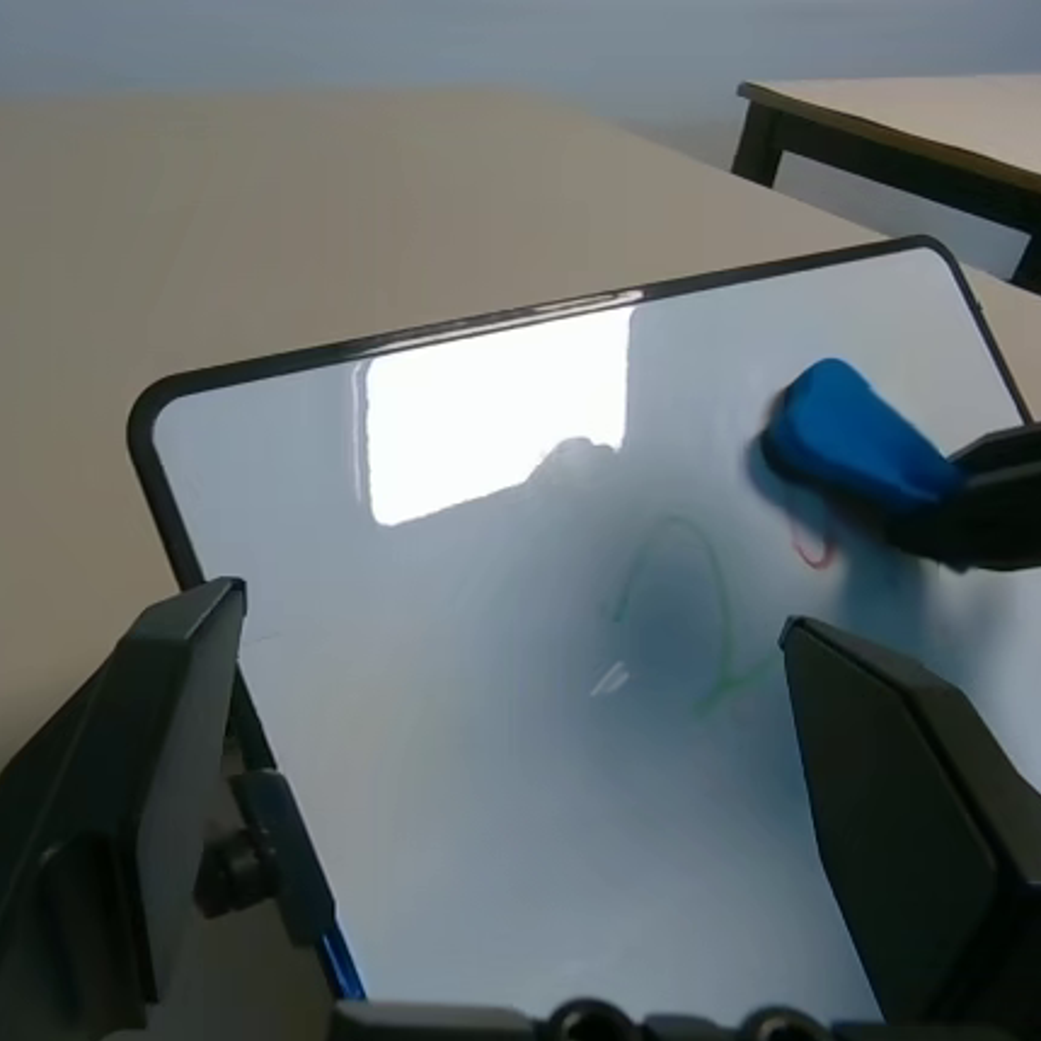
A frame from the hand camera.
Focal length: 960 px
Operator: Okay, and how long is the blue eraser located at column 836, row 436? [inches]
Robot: 1.3 inches
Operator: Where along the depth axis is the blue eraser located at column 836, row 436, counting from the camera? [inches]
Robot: 7.1 inches
